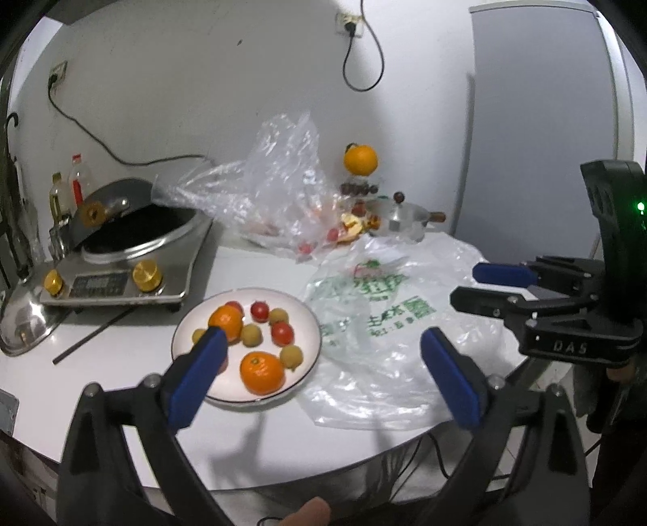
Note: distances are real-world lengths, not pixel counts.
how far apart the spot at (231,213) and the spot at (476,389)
48.4 centimeters
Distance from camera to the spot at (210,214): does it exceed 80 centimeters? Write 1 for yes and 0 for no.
0
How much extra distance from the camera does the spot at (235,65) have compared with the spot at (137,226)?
14.6 centimeters
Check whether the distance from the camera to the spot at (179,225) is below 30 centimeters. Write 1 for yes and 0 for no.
0
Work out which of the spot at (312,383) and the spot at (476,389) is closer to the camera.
the spot at (476,389)
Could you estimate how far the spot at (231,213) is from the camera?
46.4 centimeters
